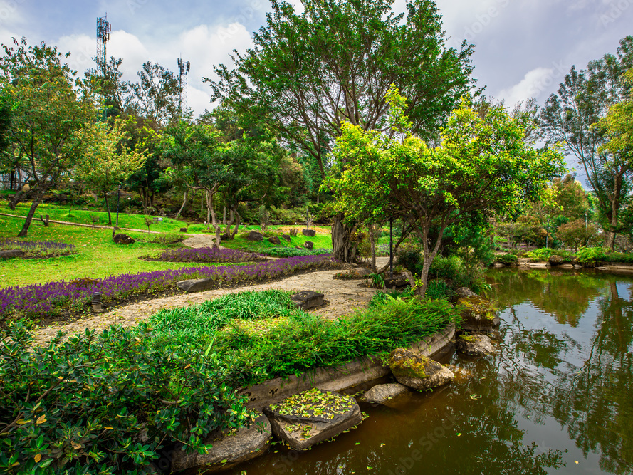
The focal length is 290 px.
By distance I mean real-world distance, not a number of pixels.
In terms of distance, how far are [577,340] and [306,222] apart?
2876 cm

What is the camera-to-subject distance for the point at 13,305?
18.9 feet

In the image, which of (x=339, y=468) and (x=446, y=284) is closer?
(x=339, y=468)

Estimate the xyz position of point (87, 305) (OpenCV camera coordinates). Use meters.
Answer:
(-4.98, 1.48, 6.66)

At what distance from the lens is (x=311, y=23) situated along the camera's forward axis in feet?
34.4

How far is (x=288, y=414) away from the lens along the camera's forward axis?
145 inches

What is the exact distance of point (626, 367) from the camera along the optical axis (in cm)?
533

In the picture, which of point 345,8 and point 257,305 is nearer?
point 257,305

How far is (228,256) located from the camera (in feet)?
47.5

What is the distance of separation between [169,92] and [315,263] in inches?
1738

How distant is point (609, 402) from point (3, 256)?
17.3 m

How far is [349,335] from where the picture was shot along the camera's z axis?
15.7ft

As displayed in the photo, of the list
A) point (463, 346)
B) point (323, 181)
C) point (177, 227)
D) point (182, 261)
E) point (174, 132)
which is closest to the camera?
point (463, 346)

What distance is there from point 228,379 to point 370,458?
190cm

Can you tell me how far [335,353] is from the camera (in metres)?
4.55

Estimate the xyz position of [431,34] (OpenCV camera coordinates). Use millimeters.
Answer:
(4245, -7425, 10481)

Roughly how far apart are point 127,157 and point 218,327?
927 inches

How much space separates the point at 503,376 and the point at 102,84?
22.4m

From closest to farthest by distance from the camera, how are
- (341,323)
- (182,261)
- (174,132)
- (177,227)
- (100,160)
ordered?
(341,323) → (182,261) → (174,132) → (100,160) → (177,227)

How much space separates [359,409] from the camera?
3.99 m

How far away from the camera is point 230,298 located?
6978mm

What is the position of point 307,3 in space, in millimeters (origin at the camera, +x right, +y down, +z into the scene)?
(-288, -8709, 10892)

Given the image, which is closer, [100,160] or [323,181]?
[323,181]
